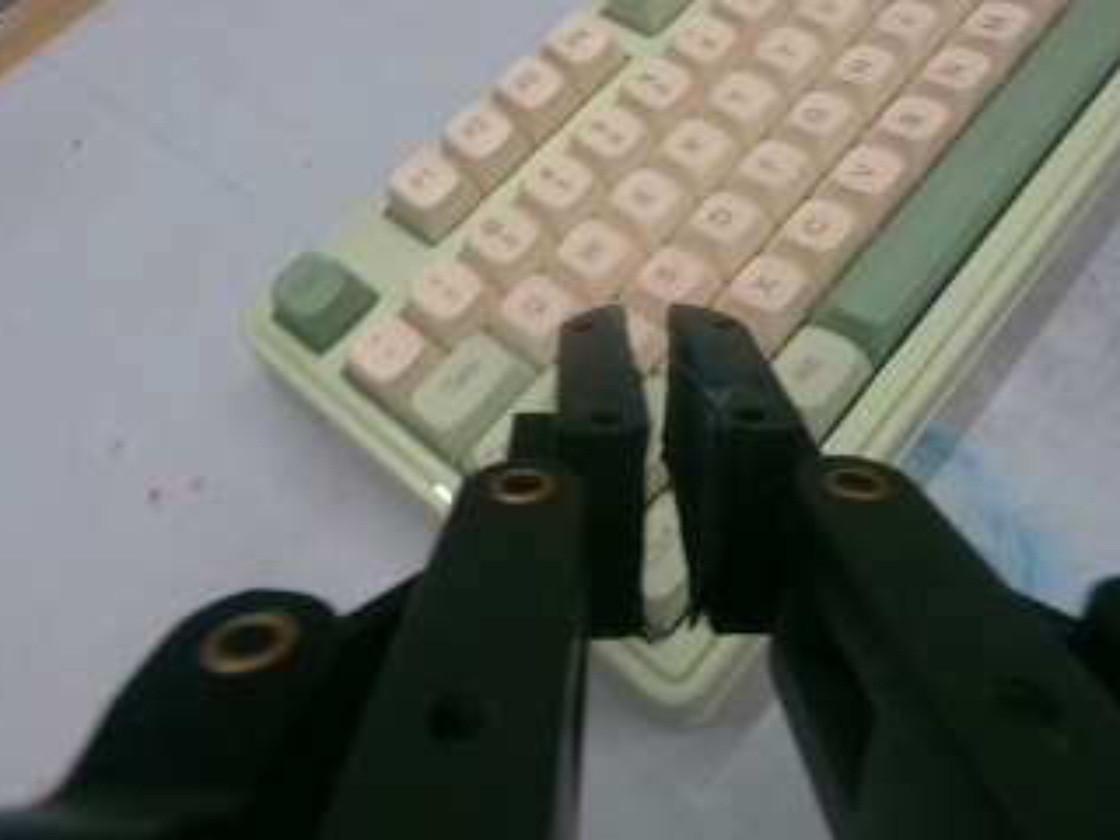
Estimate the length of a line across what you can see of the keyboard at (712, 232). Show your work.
Physical size ≈ 19.0 cm
Edge pixels: (268, 287), (1095, 185)
Apparent size = sqrt((1095 - 268)^2 + (287 - 185)^2) = 833 px
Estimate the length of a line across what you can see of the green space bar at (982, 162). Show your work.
Physical size ≈ 1.7 cm
Edge pixels: (957, 142), (1017, 190)
Apparent size = sqrt((1017 - 957)^2 + (190 - 142)^2) = 77 px
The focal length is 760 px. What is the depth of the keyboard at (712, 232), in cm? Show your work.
Distance = focal length * physical size / apparent size = 760 * 19.0 / 833 = 17.3 cm
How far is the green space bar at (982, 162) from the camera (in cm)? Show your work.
Distance = focal length * physical size / apparent size = 760 * 1.7 / 77 = 16.8 cm
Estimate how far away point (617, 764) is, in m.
0.15
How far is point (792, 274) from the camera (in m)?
0.16
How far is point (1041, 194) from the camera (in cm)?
17.0
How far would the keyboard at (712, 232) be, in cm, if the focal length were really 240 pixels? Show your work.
Distance = focal length * physical size / apparent size = 240 * 19.0 / 833 = 5.5 cm
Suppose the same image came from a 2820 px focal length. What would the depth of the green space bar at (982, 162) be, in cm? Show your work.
Distance = focal length * physical size / apparent size = 2820 * 1.7 / 77 = 62.3 cm
